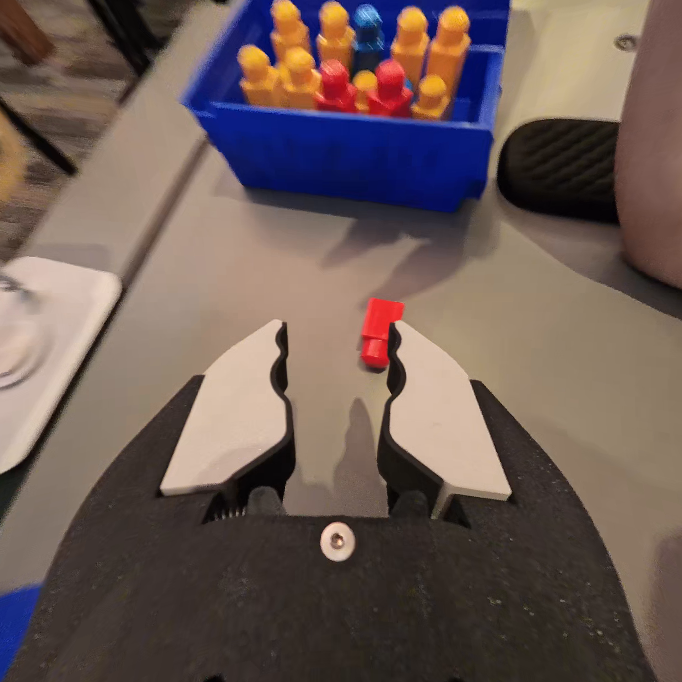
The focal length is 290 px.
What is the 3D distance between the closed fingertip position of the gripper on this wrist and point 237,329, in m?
0.189

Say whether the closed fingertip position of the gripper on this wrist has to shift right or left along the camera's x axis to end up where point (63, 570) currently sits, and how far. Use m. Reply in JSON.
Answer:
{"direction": "left", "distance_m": 0.046}

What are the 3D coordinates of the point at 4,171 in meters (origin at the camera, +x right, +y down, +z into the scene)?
(-0.257, -0.129, 0.218)

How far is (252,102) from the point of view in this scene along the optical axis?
12.51 inches

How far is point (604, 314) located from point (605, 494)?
0.511 ft

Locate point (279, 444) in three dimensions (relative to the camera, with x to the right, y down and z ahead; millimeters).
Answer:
(-15, 26, 70)

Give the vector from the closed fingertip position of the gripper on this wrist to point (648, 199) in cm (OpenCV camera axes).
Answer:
(24.8, -10.6, 8.6)

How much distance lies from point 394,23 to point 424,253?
27.4 cm

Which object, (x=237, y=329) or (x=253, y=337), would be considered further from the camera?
(x=237, y=329)

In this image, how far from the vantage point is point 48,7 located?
2155mm

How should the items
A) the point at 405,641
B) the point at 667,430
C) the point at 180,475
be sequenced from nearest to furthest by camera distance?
1. the point at 405,641
2. the point at 180,475
3. the point at 667,430

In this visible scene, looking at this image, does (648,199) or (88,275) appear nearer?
(648,199)

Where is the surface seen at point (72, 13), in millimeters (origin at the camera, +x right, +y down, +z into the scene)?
(-1959, -2395, 2092)

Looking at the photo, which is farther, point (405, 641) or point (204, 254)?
point (204, 254)

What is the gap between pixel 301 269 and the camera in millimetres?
317

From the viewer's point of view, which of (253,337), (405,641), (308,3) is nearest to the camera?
(405,641)

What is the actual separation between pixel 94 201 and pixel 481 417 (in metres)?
0.523

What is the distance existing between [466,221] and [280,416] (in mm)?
323

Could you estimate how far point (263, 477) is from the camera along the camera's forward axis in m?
0.069

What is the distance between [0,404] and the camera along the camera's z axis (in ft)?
0.961

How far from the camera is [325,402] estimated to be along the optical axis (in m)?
0.266

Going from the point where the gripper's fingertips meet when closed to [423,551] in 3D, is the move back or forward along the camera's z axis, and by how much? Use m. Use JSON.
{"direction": "back", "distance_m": 0.096}

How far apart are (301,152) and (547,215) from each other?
0.884ft

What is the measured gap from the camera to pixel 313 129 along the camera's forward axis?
0.259m

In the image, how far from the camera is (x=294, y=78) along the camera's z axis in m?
0.288

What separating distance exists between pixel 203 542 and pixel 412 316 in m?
0.262

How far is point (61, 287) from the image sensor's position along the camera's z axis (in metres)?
0.336
